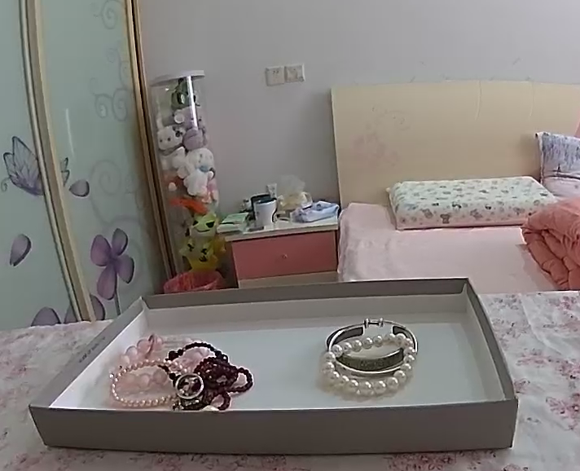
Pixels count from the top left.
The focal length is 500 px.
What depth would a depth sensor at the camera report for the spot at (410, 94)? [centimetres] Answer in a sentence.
It's roughly 218.9 cm from the lens.

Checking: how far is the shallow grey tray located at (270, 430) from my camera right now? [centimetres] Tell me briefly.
Looks like 27.6 cm.

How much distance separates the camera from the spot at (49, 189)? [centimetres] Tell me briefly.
About 158.8 cm from the camera.

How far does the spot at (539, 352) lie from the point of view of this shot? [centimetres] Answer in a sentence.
The spot at (539, 352) sits about 36.0 cm away.

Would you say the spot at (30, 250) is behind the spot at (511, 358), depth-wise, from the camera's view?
yep

